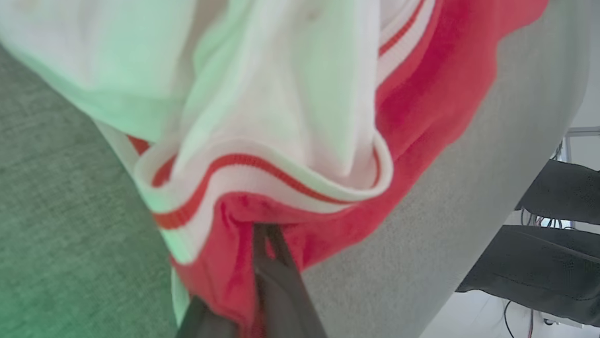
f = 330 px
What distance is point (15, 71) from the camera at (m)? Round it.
0.06 m from the camera.
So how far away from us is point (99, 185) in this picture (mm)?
Roughly 72 mm.
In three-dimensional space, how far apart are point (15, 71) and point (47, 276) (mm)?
Looks like 46 mm.
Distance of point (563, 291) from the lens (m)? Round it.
It's roughly 0.58 m from the lens.
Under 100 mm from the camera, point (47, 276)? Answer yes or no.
Yes.
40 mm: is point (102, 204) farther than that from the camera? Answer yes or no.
Yes.
